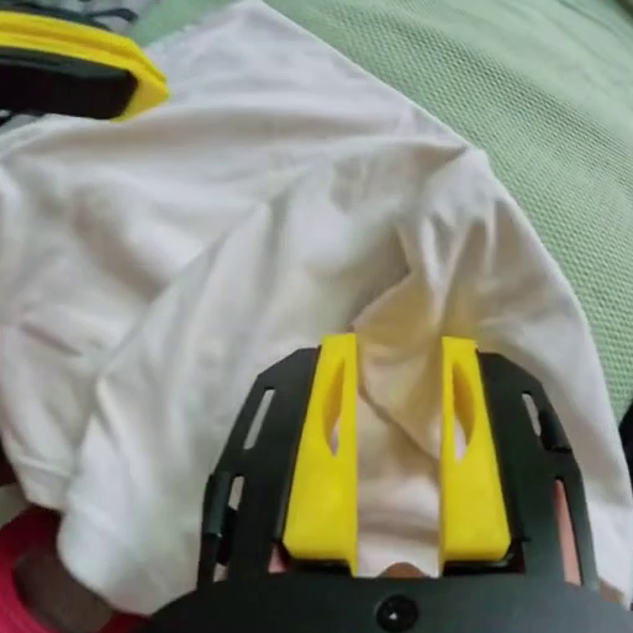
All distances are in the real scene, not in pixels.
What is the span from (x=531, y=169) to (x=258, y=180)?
0.24 meters

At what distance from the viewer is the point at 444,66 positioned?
29.3 centimetres

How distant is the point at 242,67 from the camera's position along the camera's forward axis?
276 millimetres

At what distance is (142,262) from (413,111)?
9.84 inches

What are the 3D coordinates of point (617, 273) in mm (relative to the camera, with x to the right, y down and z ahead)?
(283, -51, 244)

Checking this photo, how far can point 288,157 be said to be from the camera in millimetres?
257

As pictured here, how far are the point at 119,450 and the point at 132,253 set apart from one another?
127mm

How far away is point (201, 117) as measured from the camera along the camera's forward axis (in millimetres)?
261

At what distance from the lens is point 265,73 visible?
0.28 m

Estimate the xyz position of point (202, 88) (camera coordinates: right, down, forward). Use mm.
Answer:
(-109, -197, 268)

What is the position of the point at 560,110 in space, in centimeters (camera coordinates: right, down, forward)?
(26.6, -25.6, 29.8)

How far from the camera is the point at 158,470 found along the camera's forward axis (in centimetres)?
19.5

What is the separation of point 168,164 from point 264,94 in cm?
10.0

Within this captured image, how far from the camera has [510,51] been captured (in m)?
0.31

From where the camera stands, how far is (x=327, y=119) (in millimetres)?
268

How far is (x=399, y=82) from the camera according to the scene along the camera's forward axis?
28.5cm

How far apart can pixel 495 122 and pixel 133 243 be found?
331 mm

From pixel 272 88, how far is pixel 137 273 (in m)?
0.19
